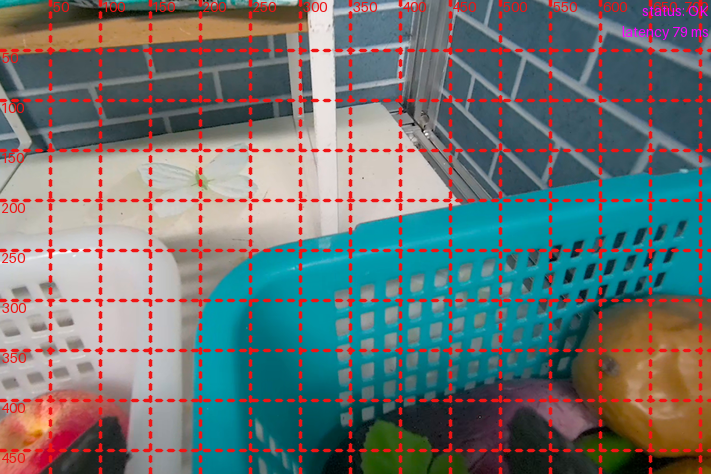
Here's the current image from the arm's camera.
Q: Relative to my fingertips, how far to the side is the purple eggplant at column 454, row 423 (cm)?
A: right 6.7 cm
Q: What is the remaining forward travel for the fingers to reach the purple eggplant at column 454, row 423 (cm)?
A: 5.6 cm
